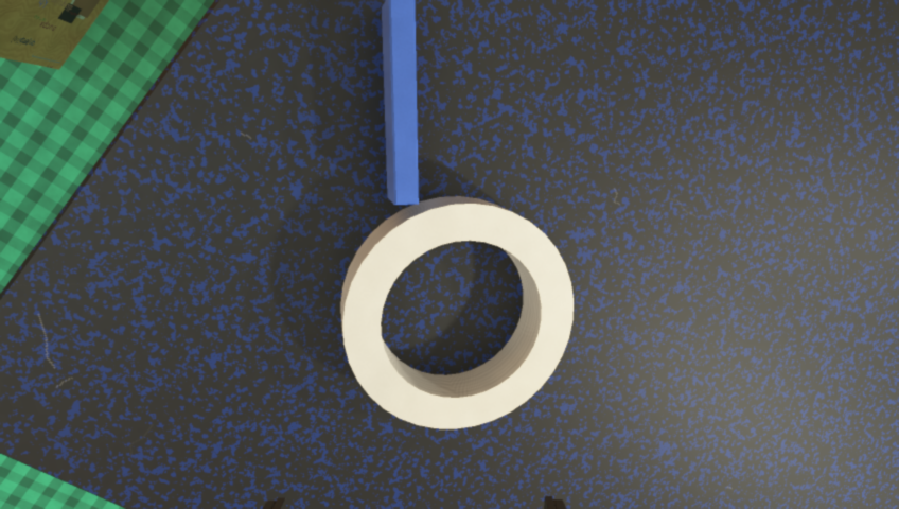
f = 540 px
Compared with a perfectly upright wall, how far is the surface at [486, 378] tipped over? About 0°.
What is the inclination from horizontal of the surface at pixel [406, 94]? About 0°.
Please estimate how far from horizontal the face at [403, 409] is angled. About 0°.
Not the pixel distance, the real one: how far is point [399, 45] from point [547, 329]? About 14.3cm.
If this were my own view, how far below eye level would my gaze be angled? About 71°.
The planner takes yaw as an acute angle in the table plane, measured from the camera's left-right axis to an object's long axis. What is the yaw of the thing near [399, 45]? About 90°.
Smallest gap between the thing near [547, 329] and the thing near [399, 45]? About 0.4cm.
